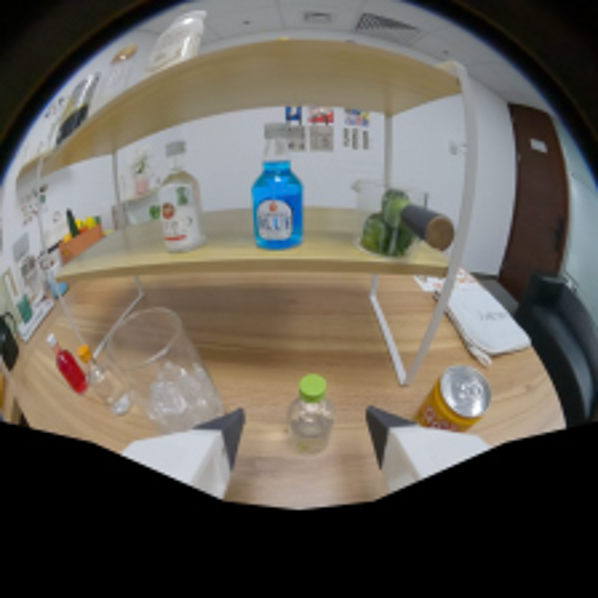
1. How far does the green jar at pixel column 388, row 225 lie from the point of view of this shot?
15.2cm
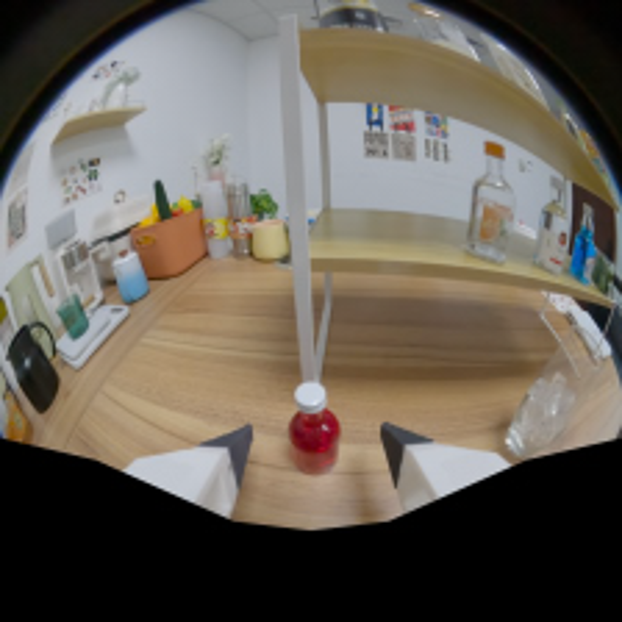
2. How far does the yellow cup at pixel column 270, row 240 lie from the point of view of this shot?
54.7cm
